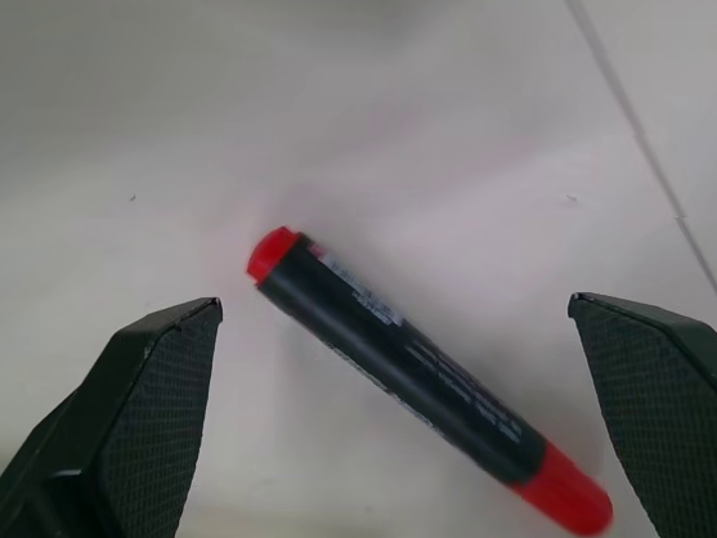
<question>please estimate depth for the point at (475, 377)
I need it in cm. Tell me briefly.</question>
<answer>I'd estimate 15.7 centimeters.</answer>
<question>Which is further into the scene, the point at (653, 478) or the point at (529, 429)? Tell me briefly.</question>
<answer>the point at (529, 429)</answer>
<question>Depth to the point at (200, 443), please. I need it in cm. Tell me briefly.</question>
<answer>Its depth is about 8.6 centimeters.</answer>
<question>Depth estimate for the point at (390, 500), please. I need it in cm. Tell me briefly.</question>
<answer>I'd estimate 14.9 centimeters.</answer>
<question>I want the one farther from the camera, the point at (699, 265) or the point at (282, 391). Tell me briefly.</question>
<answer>It would be the point at (699, 265).</answer>
